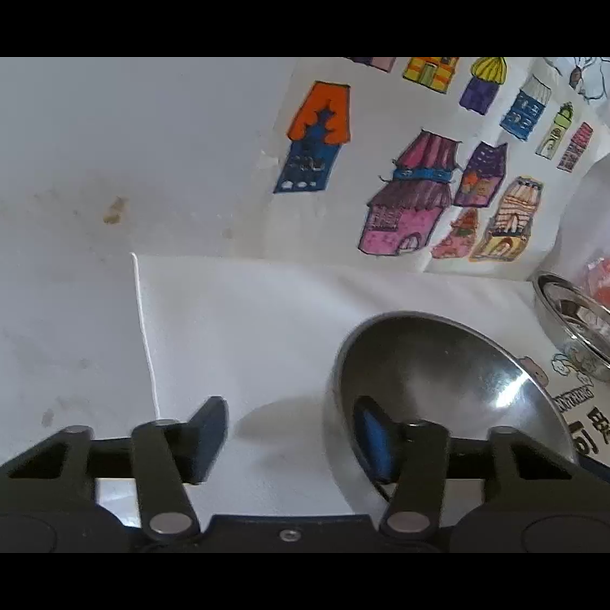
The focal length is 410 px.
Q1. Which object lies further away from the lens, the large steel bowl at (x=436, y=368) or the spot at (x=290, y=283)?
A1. the spot at (x=290, y=283)

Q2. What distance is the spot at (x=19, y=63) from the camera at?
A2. roughly 5.6 inches

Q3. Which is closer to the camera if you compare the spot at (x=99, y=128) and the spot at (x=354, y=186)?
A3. the spot at (x=99, y=128)

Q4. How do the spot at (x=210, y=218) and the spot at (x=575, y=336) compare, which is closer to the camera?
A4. the spot at (x=210, y=218)

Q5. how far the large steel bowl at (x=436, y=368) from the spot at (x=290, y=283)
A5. roughly 4.9 inches

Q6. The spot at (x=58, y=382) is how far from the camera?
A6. roughly 11.2 inches

